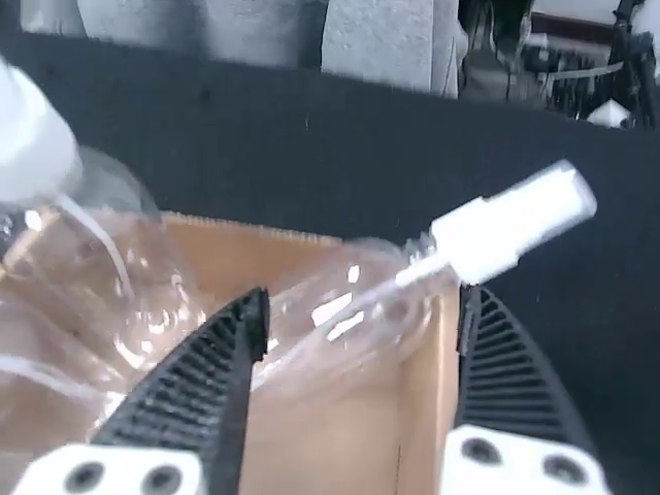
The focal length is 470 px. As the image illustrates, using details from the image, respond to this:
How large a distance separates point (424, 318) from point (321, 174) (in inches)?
4.57

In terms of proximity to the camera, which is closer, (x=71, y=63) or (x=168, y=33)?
(x=71, y=63)

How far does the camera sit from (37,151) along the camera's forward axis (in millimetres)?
97

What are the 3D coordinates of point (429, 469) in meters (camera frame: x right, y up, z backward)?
(0.030, -0.065, -0.134)

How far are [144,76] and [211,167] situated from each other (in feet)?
0.300

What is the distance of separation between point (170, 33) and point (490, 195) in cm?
31.6

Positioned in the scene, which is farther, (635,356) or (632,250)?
(632,250)

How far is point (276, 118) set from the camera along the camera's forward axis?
0.275m

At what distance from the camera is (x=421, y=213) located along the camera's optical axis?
0.234 m

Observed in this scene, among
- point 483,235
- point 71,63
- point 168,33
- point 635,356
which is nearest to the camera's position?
point 483,235

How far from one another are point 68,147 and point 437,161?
191 mm

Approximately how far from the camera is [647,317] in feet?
0.664

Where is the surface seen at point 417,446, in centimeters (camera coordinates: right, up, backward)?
(3.0, -6.5, -15.0)

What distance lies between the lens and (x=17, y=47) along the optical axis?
31.3cm

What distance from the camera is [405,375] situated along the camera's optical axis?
0.584 ft

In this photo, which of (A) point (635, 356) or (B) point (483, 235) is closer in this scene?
(B) point (483, 235)

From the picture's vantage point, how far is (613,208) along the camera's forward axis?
0.235 meters

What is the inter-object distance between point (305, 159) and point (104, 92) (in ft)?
0.444

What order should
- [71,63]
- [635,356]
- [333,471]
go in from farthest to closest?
[71,63]
[635,356]
[333,471]

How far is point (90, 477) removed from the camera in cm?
7.5

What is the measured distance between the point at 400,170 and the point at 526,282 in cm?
8.5

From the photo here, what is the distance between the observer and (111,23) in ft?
1.347

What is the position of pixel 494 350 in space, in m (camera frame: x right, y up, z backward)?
(0.037, -0.023, -0.101)
